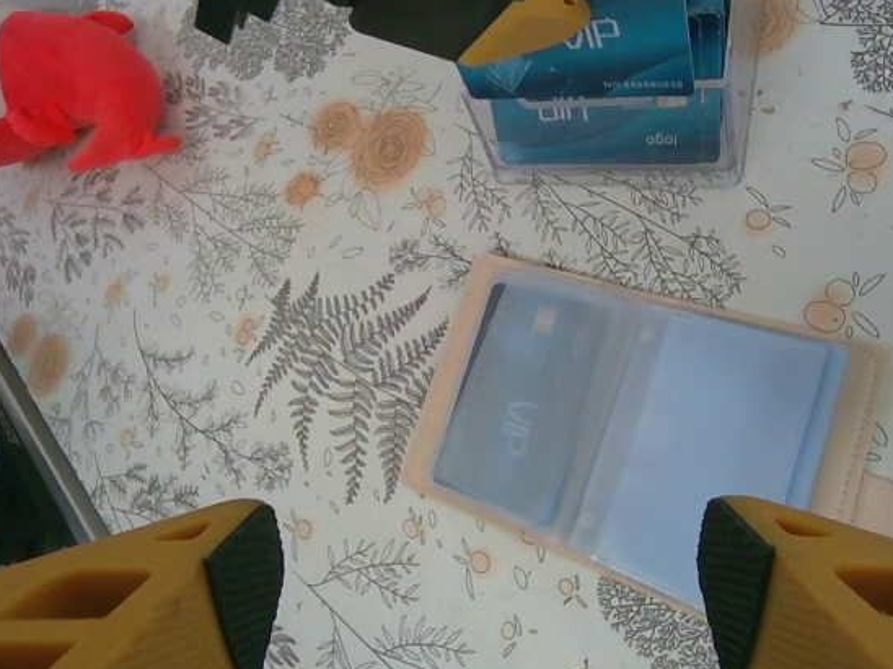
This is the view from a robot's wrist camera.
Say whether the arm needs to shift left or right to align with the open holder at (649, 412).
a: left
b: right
b: right
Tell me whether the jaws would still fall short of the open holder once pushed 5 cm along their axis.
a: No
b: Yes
b: Yes
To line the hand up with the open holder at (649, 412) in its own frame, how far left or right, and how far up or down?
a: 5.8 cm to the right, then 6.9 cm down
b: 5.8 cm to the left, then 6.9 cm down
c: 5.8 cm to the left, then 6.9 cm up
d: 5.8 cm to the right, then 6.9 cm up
a: 5.8 cm to the right, then 6.9 cm down
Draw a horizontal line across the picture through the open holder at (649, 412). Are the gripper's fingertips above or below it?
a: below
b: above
a: below
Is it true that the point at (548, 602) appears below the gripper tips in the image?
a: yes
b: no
a: yes
